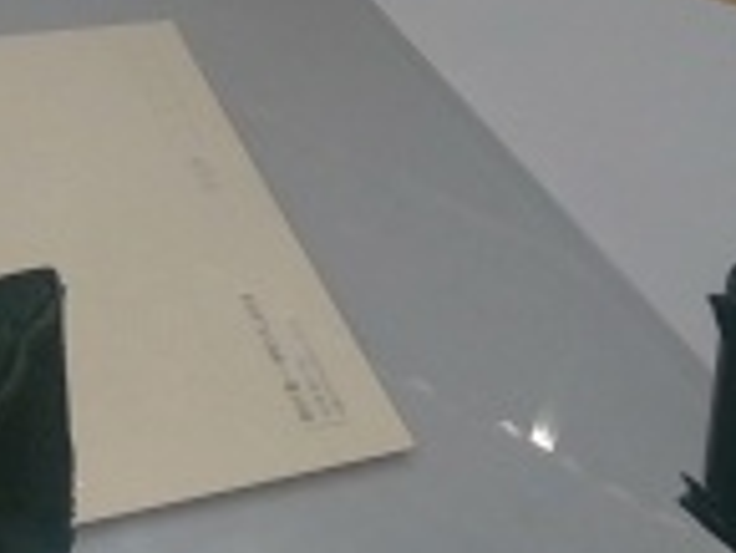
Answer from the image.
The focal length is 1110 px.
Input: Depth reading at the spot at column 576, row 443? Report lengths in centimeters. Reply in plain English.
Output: Close to 22.9 cm.
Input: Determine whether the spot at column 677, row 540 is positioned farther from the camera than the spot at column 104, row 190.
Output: no
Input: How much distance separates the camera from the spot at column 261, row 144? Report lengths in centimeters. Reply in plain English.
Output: Estimated at 29.7 cm.
